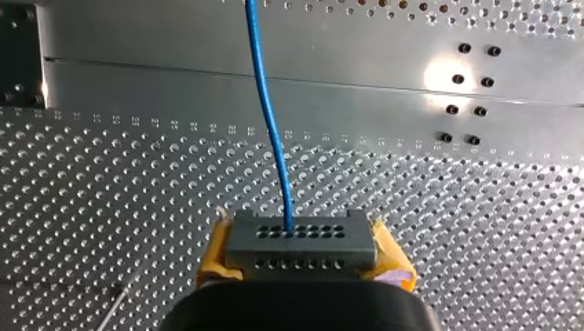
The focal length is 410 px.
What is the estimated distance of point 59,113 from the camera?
429mm

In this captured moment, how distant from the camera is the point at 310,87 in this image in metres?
0.424

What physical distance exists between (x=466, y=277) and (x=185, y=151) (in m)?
0.356

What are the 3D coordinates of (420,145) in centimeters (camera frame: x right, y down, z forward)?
(13.6, -3.4, 44.4)

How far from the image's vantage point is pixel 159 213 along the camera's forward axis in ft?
1.523

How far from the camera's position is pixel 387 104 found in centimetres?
43.0

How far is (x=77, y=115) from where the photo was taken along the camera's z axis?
430mm

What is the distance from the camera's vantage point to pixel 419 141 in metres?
0.443

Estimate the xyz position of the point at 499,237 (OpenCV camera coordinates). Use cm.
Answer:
(23.6, 7.0, 47.8)

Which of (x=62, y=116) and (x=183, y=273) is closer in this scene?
(x=62, y=116)

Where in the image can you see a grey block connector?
[300, 242]

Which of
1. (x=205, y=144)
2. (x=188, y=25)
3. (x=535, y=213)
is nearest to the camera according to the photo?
(x=188, y=25)

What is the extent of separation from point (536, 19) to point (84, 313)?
592 mm

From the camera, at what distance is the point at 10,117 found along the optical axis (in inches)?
16.92

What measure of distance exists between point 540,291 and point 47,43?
610 millimetres

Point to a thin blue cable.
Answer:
(272,124)

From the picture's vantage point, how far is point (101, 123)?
0.433 meters

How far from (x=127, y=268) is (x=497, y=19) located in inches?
18.77

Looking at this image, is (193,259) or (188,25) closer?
(188,25)
